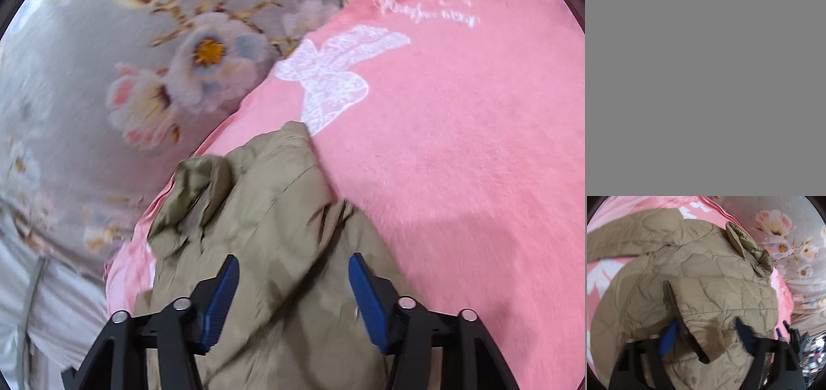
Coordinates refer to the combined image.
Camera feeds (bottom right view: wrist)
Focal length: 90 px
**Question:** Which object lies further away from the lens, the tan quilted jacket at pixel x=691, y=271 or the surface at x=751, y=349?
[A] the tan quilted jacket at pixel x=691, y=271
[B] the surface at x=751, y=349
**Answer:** A

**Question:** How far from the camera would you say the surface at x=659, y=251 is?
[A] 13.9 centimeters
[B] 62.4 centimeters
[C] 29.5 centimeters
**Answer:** A

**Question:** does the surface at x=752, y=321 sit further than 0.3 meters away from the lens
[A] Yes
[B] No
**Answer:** B

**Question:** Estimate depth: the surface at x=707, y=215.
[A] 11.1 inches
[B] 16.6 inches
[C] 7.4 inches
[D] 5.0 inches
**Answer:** A

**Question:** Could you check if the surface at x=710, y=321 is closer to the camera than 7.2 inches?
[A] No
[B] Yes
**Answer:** B

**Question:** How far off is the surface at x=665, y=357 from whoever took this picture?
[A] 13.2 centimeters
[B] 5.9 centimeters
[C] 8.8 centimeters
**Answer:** C

